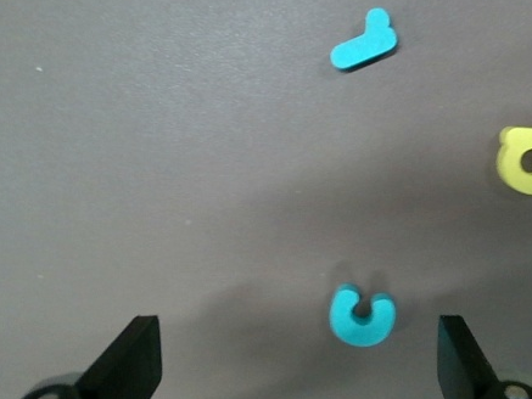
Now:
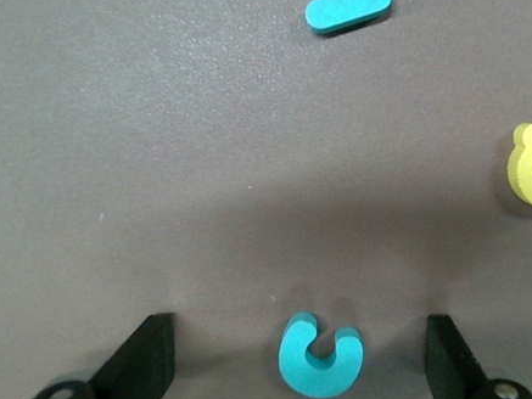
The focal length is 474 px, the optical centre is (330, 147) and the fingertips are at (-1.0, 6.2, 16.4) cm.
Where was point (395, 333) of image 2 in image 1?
[418, 294]
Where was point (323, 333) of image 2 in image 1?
[363, 298]
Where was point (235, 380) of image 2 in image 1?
[298, 336]
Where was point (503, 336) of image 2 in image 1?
[502, 292]
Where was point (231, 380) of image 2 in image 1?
[295, 336]
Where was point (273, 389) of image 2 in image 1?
[327, 342]
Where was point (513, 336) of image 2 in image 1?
[509, 291]
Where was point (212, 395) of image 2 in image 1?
[278, 349]
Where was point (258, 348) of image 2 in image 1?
[314, 312]
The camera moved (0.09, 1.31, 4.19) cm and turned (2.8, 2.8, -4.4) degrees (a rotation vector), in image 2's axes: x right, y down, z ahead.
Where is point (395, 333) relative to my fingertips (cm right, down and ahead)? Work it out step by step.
Same point in image 1: (418, 294)
Lens distortion: small
With the camera's turn undone = (418, 294) rotated by (-2.8, -2.8, 4.4) degrees = (383, 324)
Shift in x = 383 - 395 = -12 px
Pixels from centre = 383 - 330 = 53 px
Depth = (focal length * move right - pixels from centre * move ahead) / shift = (474 * 0.09 - 53 * 4.19) / (-12) = (42.66 - 222.07) / (-12) = -179.41 / (-12) = 15.0 cm
Right of the camera = (x - centre x) * depth / focal length = (395 - 330) * 15.0 / 474 = 2.1 cm
Down from the camera = (y - centre y) * depth / focal length = (333 - 147) * 15.0 / 474 = 5.9 cm
Offset = (right, down, depth) - fingertips = (2.1, 5.9, 15.0) - (-1.0, 6.2, 16.4) = (3.1, -0.3, -1.4) cm
Would closing now pinch that exact spot? maybe
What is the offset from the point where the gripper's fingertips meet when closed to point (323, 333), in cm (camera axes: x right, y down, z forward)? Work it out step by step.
Same point in image 1: (363, 298)
Lens distortion: small
With the camera's turn undone = (363, 298) rotated by (-2.8, -2.8, 4.4) degrees = (327, 325)
Shift in y = 325 - 333 = -8 px, too small to triangulate
Depth by eye: about 14.5 cm
Right of the camera = (x - centre x) * depth / focal length = (323 - 330) * 14.5 / 474 = -0.2 cm
Down from the camera = (y - centre y) * depth / focal length = (333 - 147) * 14.5 / 474 = 5.7 cm
Offset = (right, down, depth) - fingertips = (-0.2, 5.7, 14.5) - (-1.0, 6.2, 16.4) = (0.8, -0.5, -1.9) cm
Would closing now pinch that exact spot? yes
